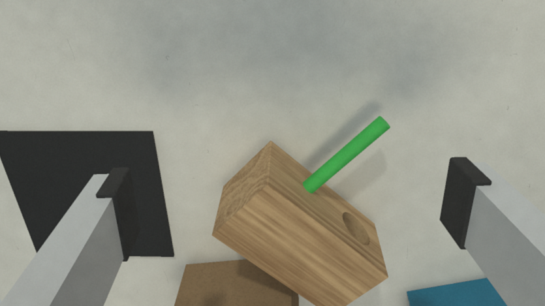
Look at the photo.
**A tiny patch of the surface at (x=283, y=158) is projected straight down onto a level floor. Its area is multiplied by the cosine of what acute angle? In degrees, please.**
90

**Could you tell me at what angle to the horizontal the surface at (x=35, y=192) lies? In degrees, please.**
0

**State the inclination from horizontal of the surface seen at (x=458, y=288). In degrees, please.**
90

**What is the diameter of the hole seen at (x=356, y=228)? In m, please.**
0.021

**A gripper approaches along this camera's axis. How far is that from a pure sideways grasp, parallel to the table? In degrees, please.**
60

